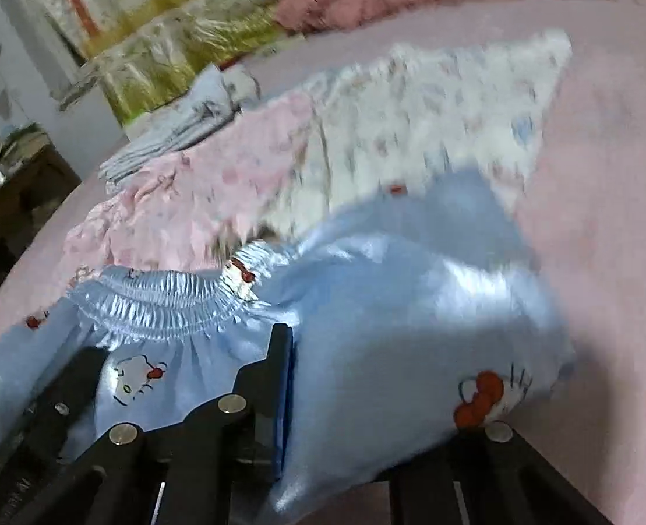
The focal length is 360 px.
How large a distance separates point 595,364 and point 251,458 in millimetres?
124

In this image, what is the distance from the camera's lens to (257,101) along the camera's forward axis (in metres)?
0.548

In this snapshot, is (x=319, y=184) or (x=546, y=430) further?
(x=319, y=184)

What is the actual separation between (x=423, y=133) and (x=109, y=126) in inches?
62.13

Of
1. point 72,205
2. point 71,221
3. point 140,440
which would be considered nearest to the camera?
point 140,440

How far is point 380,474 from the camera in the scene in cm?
6.7

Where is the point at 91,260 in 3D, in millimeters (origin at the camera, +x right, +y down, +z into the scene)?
(-293, 2, 389)

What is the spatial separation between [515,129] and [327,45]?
689 millimetres

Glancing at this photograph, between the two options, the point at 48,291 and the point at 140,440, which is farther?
the point at 48,291

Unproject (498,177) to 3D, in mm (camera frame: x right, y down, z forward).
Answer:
(107, -50, 194)

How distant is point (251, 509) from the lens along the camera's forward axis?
6.8 cm

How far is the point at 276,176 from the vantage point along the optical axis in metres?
0.296

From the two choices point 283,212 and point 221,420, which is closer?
point 221,420

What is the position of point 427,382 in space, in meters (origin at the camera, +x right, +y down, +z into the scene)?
(0.027, 0.031, 0.086)

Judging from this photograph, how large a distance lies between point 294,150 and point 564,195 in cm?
24.7

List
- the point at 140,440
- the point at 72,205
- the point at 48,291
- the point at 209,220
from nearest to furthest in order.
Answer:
1. the point at 140,440
2. the point at 209,220
3. the point at 48,291
4. the point at 72,205

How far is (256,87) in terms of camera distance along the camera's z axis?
693 millimetres

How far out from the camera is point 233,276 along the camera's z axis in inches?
6.62

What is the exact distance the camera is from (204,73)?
0.588 metres

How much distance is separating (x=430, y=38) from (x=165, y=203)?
48.2 centimetres

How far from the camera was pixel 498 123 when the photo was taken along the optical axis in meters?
0.226

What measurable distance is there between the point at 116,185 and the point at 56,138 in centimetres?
127.3

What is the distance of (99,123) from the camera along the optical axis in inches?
51.77
